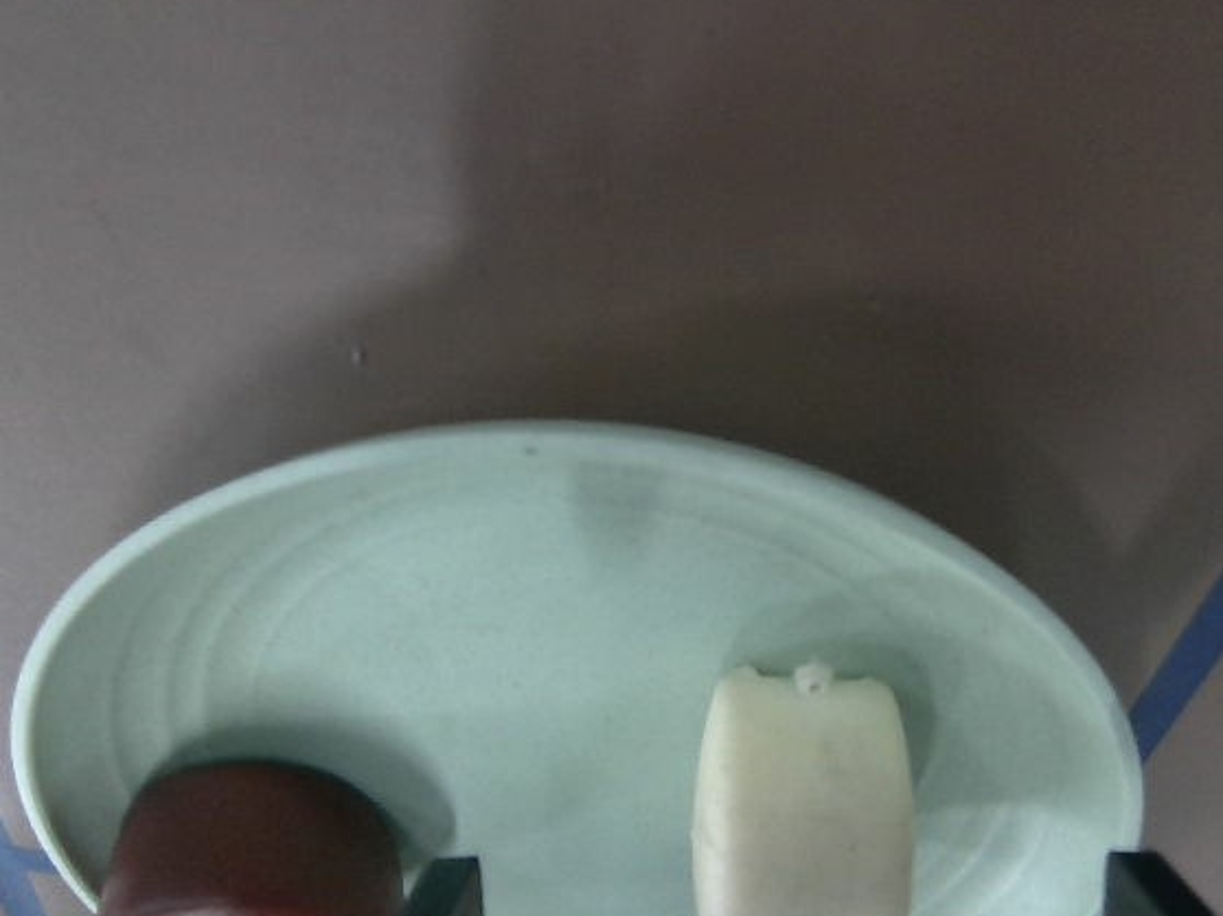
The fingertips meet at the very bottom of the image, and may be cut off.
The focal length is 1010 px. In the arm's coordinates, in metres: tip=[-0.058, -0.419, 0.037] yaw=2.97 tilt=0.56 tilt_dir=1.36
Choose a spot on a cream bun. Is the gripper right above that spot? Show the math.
Cream bun: pixel (805, 822)
Going straight down, the gripper lands at: (784, 856)
Gap right in the picture ~ 0.003 m
Gap up in the picture ~ 0.004 m
Picture right, in the arm's axes = (cos(yaw), sin(yaw)) = (cos(2.97), sin(2.97)) = (-0.985, 0.171)
Picture up, in the arm's axes = (-sin(yaw), cos(yaw)) = (-0.171, -0.985)
Move = gap right * picture right + gap up * picture up = 0.003 * (-0.985, 0.171) + 0.004 * (-0.171, -0.985) = (-0.004, -0.003) m
New position = tip + move = (-0.058, -0.419) + (-0.004, -0.003) = (-0.062, -0.422) m
Distance to move = sqrt((-0.004)**2 + (-0.003)**2) = 0.005 m
Lined up (within 0.02 m)? 0.005 < 0.02, so yes
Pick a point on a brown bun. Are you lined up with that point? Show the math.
Brown bun: pixel (248, 884)
Going straight down, the gripper lands at: (784, 856)
Gap right in the picture ~ -0.093 m
Gap up in the picture ~ -0.014 m
Picture right, in the arm's axes = (cos(yaw), sin(yaw)) = (cos(2.97), sin(2.97)) = (-0.985, 0.171)
Picture up, in the arm's axes = (-sin(yaw), cos(yaw)) = (-0.171, -0.985)
Move = gap right * picture right + gap up * picture up = -0.093 * (-0.985, 0.171) + (-0.014) * (-0.171, -0.985) = (0.094, -0.002) m
New position = tip + move = (-0.058, -0.419) + (0.094, -0.002) = (0.036, -0.421) m
Distance to move = sqrt(0.094**2 + (-0.002)**2) = 0.094 m
Lined up (within 0.02 m)? 0.094 >= 0.02, so no
